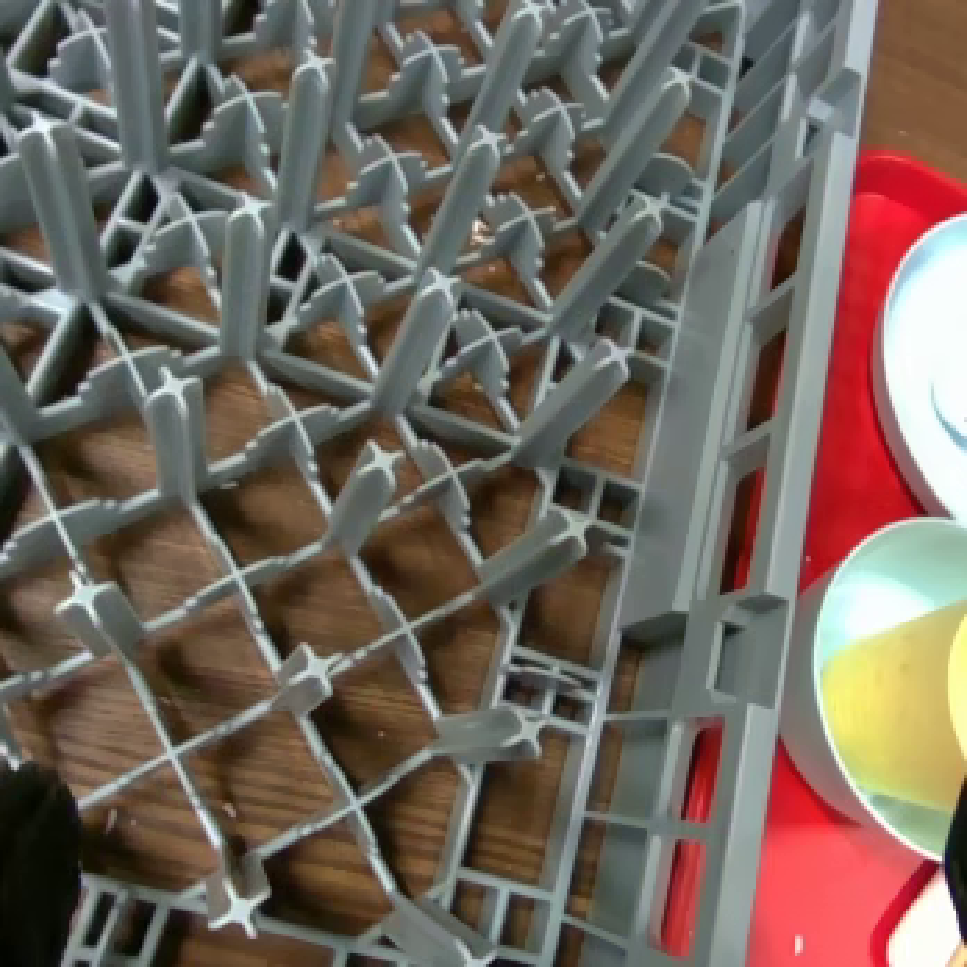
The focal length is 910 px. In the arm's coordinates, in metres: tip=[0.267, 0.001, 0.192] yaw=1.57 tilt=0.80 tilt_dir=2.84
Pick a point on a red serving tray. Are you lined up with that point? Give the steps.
Red serving tray: at (840, 876)
Spot straight below the gripper: (319, 795)
Gap right in the picture: about 0.189 m
Gap up in the picture: about -0.028 m
Picture right, in the arm's axes = (cos(yaw), sin(yaw)) = (cos(1.57), sin(1.57)) = (0.001, 1.000)
Picture up, in the arm's axes = (-sin(yaw), cos(yaw)) = (-1.000, 0.001)
Move = gap right * picture right + gap up * picture up = 0.189 * (0.001, 1.000) + (-0.028) * (-1.000, 0.001) = (0.028, 0.189) m
Goal = tip + move = (0.267, 0.001) + (0.028, 0.189) = (0.295, 0.190) m
Distance to move = sqrt(0.028^2 + 0.189^2) = 0.191 m
Lined up (within 0.02 m)? 0.191 >= 0.02, so no
